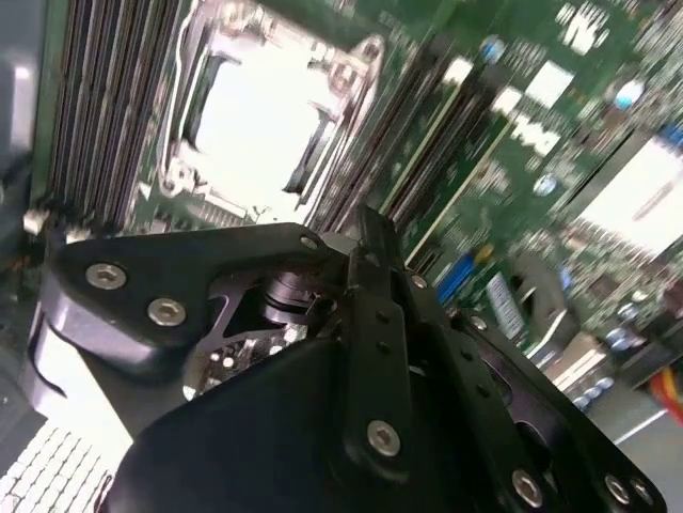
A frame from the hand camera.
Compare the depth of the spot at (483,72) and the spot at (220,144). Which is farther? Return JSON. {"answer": "spot at (220,144)"}
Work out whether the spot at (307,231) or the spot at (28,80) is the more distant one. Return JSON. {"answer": "spot at (28,80)"}
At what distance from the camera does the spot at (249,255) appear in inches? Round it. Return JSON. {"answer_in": 4}
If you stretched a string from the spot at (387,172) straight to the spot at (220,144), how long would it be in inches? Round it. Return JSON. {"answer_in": 3}
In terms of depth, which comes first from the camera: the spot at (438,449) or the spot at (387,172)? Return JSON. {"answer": "spot at (438,449)"}
